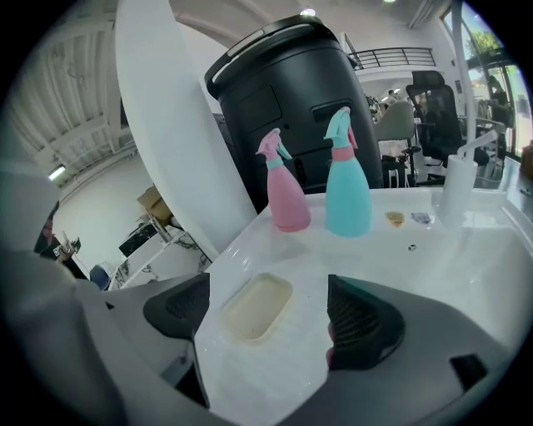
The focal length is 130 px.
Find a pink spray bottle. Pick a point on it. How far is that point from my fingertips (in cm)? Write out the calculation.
Where the fingertips would meet: pixel (260, 273), depth ≈ 10.7 cm
Pink spray bottle: pixel (283, 188), depth ≈ 23.2 cm
Ahead = object depth - fingertip depth = 23.2 - 10.7 = 12.5 cm
Right of the fingertips ≈ 3.6 cm
Down from the fingertips ≈ -10.2 cm
Distance = √(ahead² + right² + down²) = √(12.5² + 3.6² + (-10.2)²) = 16.5 cm
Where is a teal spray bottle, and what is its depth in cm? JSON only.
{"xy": [347, 179], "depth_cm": 15.9}
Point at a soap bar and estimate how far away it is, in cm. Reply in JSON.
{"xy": [256, 305], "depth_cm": 15.2}
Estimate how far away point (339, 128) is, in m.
0.132
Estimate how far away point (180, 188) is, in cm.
31.7
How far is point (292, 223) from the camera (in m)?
0.254
